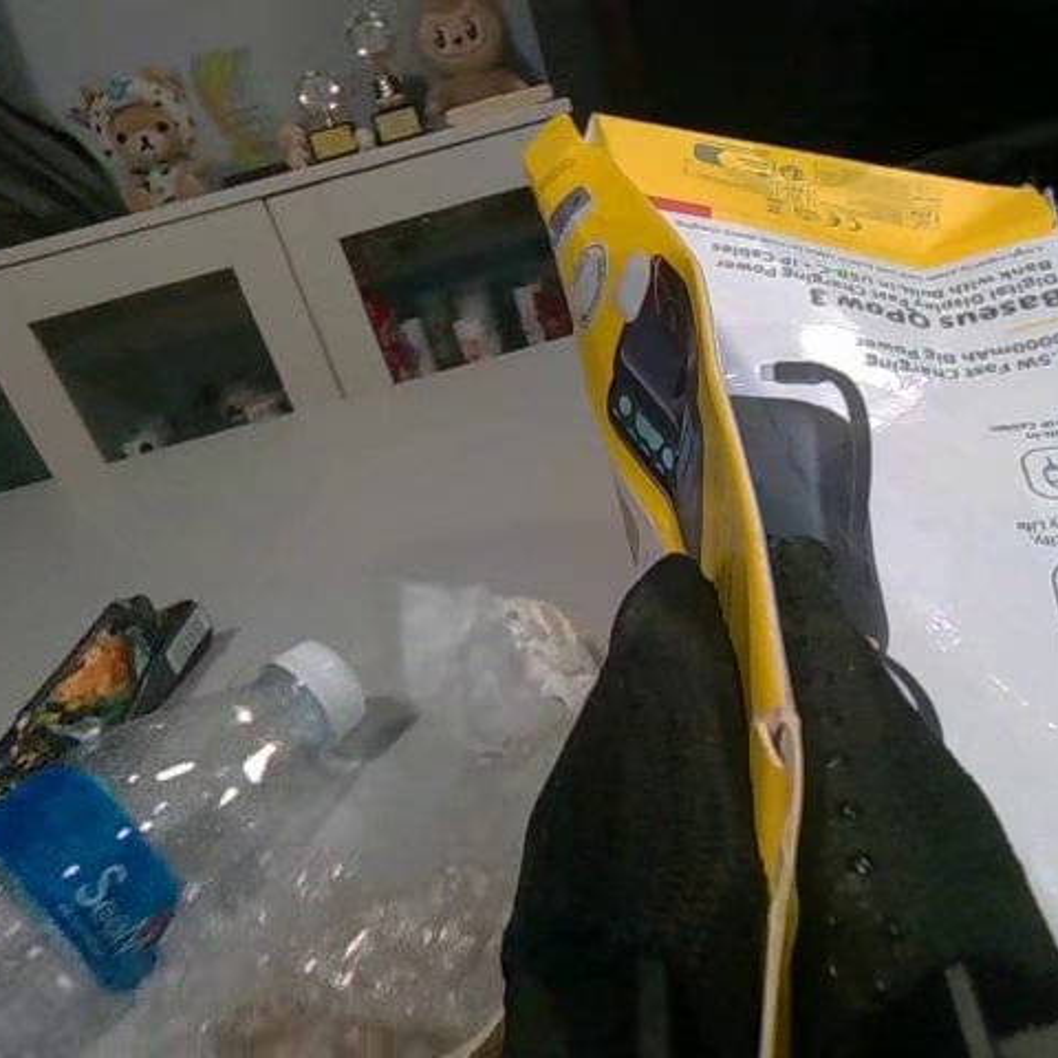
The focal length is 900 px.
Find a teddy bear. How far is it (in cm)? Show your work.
Location: (137, 115)
Edge pixels: (102, 151), (193, 125)
Apparent span = sqrt((193 - 102)^2 + (151 - 125)^2) = 95 px
Physical span: about 12.5 cm
Distance from the camera = focal length * physical span / apparent span = 900 * 12.5 / 95 = 118.4 cm
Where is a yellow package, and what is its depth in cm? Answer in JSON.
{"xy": [887, 314], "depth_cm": 16.9}
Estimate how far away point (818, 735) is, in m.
0.07
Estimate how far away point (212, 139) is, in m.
1.21
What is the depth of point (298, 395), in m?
1.09
